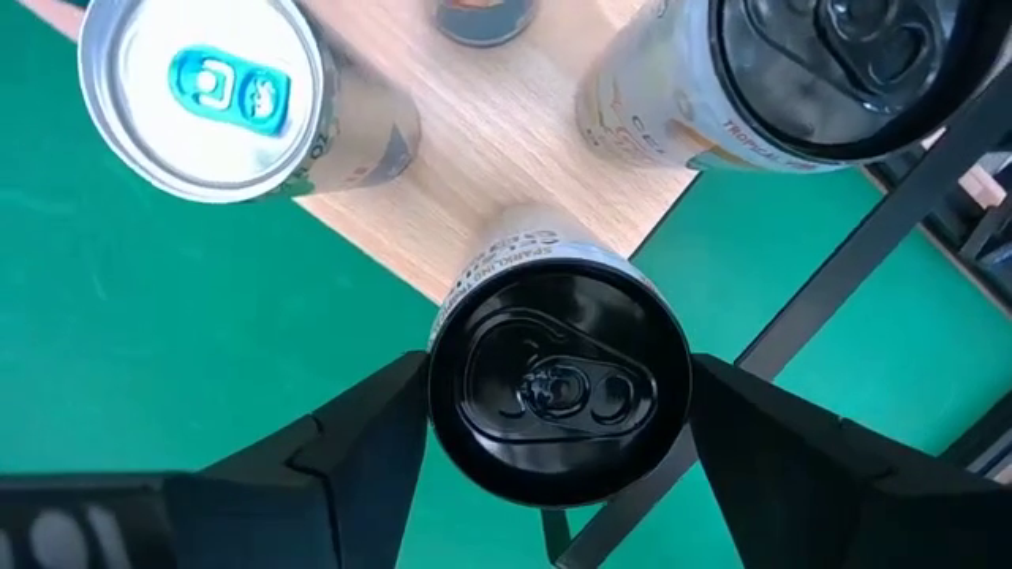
Seen from the camera, does reaching the silver can @ (241, 109) from its left put the hand between the black lid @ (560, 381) and the silver can @ (241, 109)?
no

To make the blue-lidded can @ (479, 22) bump the silver can @ (241, 109) by a sideways shove, should the shove go leftward or rightward, as the camera sees it?
leftward

Is the sign of range_to(the black lid) minus range_to(the blue-lidded can @ (479, 22)) negative or positive?
negative

